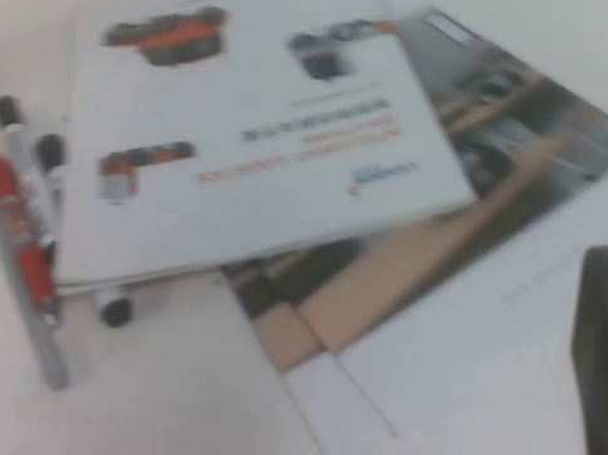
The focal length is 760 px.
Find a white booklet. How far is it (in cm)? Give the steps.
Location: (255, 120)
Edge pixels: (69, 148), (417, 81)
Size in pixels = sqrt((417 - 69)^2 + (148 - 81)^2) = 354 px
Real size ≈ 22.4 cm
Depth = focal length * real size / size in pixels = 760 * 22.4 / 354 = 48.1 cm
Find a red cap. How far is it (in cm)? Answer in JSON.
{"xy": [0, 170], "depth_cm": 46.2}
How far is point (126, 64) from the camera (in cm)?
53.9
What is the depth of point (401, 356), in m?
0.354
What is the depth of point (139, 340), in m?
0.377
